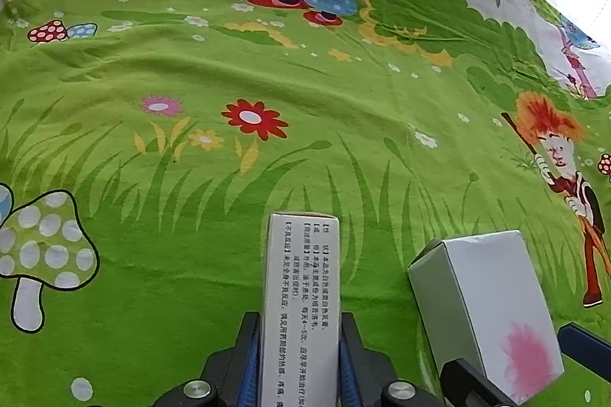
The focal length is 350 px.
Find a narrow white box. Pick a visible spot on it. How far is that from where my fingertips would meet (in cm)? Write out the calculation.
Where the fingertips would meet: pixel (295, 321), depth ~ 13.1 cm
Narrow white box: pixel (300, 336), depth ~ 10.4 cm
Forward = object depth - fingertip depth = 10.4 - 13.1 = -2.7 cm
Right of the fingertips ~ 0.2 cm
Down from the fingertips ~ -0.3 cm
Total distance = sqrt(forward**2 + right**2 + down**2) = sqrt((-2.7)**2 + 0.2**2 + (-0.3)**2) = 2.7 cm
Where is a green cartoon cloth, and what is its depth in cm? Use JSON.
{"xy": [137, 59], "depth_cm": 21.0}
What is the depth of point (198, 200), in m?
0.170
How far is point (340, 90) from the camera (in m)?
0.247
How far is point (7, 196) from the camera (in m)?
0.135
